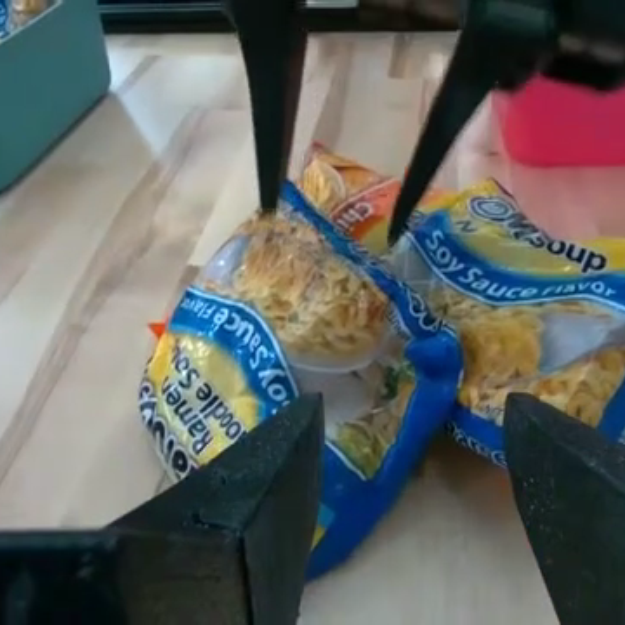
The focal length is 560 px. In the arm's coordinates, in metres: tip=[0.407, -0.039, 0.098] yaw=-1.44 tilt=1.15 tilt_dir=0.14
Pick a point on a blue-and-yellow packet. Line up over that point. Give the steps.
Blue-and-yellow packet: at (296, 322)
Where the gripper would land: (405, 605)
Error right in the picture ≈ -0.035 m
Error up in the picture ≈ 0.073 m
Picture right, in the arm's axes = (cos(yaw), sin(yaw)) = (cos(-1.44), sin(-1.44)) = (0.130, -0.991)
Picture up, in the arm's axes = (-sin(yaw), cos(yaw)) = (0.991, 0.130)
Move = error right × picture right + error up × picture up = -0.035 × (0.130, -0.991) + 0.073 × (0.991, 0.130) = (0.068, 0.044) m
New position = tip + move = (0.407, -0.039) + (0.068, 0.044) = (0.475, 0.005) m
Distance to move = √(0.068² + 0.044²) = 0.081 m
Lined up already (within 0.02 m)? 0.081 ≥ 0.02, so no
